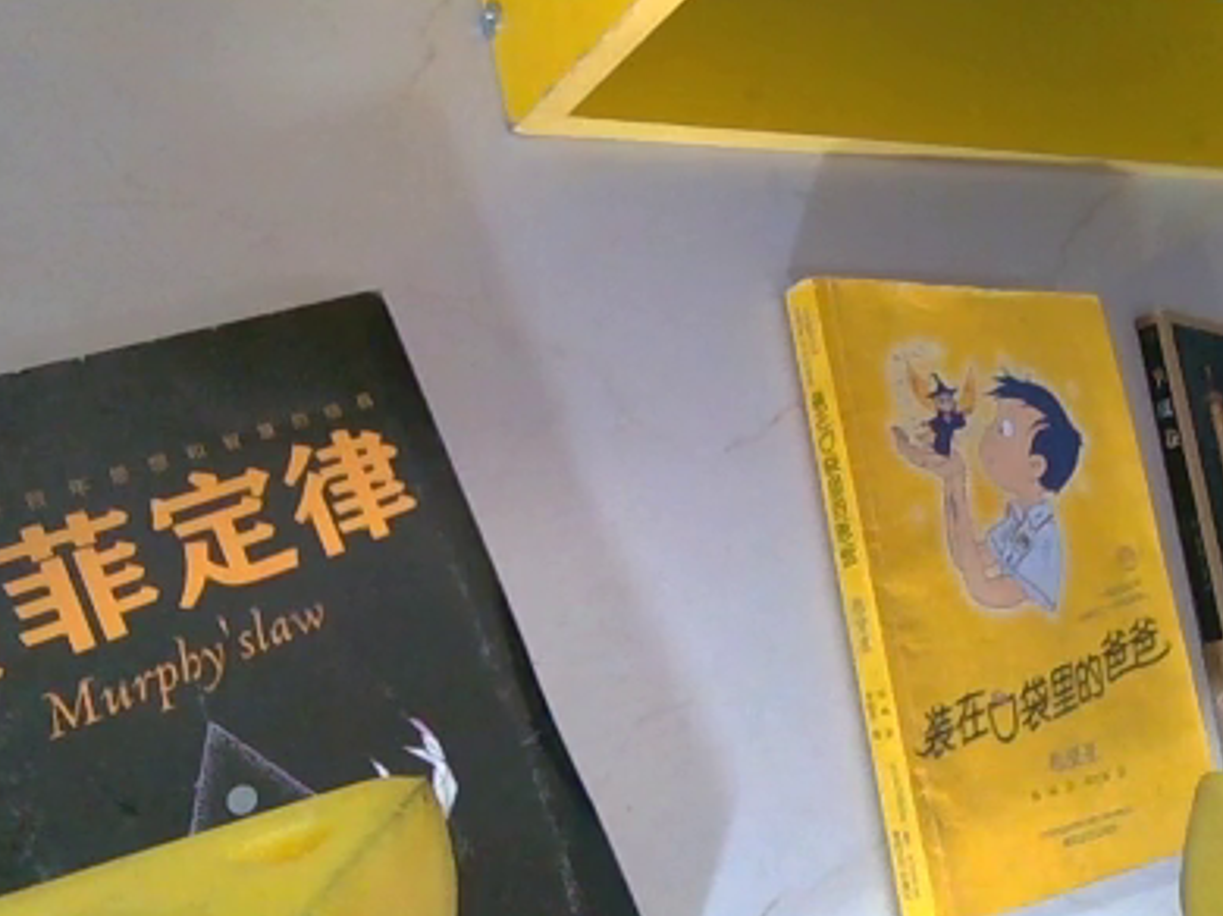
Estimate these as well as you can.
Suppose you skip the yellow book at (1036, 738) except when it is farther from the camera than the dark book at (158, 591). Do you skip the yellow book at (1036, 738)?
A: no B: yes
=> A
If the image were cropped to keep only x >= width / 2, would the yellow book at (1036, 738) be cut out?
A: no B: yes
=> A
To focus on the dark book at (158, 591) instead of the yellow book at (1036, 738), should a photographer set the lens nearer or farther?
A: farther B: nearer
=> B
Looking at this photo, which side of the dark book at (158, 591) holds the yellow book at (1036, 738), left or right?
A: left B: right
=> B
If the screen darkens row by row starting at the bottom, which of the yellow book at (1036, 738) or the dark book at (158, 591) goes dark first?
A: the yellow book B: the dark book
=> A
